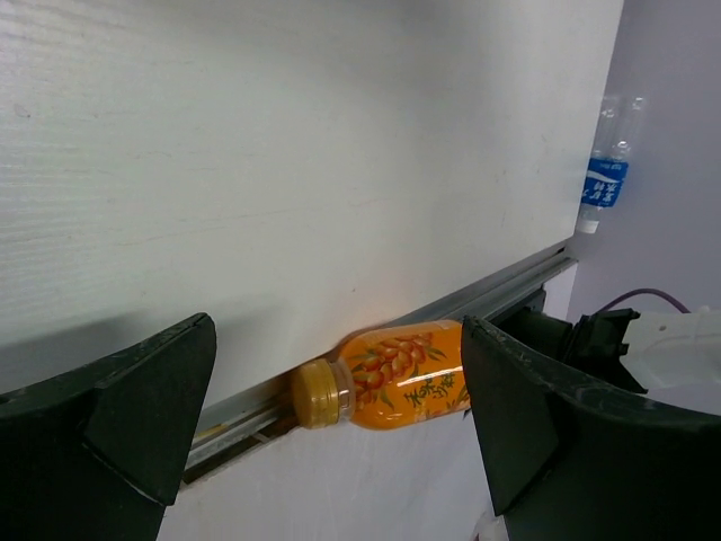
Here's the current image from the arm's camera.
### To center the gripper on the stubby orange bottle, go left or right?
Right.

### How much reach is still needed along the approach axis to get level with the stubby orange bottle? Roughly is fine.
About 4 cm.

